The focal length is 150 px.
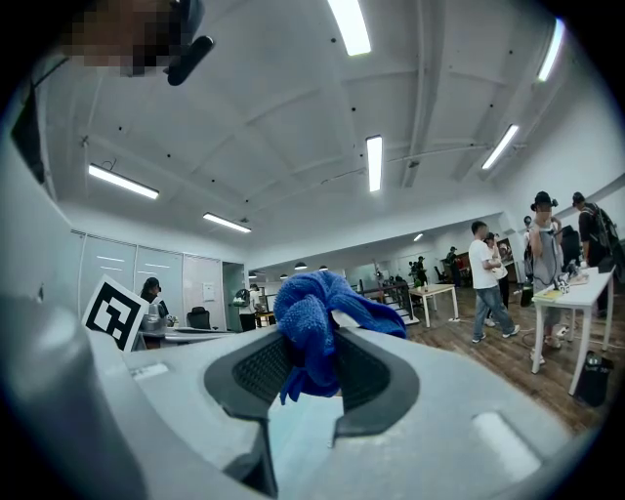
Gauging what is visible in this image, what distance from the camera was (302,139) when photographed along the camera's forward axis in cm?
217.8

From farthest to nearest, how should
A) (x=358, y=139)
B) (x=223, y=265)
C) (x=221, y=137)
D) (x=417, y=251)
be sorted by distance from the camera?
(x=417, y=251) > (x=223, y=265) > (x=358, y=139) > (x=221, y=137)

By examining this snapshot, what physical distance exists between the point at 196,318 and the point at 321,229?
12.292 feet

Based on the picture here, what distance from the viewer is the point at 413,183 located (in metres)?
3.29

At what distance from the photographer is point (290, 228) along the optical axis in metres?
4.37

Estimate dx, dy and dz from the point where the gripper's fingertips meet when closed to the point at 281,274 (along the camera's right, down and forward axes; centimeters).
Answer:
(-120.0, 83.1, 536.5)

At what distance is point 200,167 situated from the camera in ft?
7.25

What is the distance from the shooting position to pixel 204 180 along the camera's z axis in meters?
2.52

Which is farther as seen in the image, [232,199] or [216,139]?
[232,199]

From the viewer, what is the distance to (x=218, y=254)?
147.22 inches

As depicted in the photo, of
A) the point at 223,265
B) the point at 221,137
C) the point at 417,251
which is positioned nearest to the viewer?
the point at 221,137

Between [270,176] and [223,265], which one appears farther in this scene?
[223,265]

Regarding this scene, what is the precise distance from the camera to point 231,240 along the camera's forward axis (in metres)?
4.28

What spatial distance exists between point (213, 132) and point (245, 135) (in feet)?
1.74

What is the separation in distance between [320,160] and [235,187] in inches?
77.91

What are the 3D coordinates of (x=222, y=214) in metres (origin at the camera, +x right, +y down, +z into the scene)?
(-2.543, -1.040, 3.653)

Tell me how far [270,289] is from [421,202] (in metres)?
5.65

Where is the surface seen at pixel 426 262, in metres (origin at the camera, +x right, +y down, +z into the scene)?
(4.062, 0.381, 4.549)

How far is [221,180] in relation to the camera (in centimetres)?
268.3

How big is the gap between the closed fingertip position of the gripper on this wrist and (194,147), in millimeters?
3222

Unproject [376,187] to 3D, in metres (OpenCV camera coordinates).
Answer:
(1.100, -1.133, 2.342)

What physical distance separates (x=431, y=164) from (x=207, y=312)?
621.3cm

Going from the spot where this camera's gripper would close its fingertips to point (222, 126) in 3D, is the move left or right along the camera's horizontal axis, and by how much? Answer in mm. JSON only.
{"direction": "left", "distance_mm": 1402}

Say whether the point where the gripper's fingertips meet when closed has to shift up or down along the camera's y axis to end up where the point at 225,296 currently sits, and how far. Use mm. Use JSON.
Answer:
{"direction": "down", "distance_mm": 1409}

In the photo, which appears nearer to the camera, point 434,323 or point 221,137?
point 221,137

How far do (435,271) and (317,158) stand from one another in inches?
202.95

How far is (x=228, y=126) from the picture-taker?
1.67m
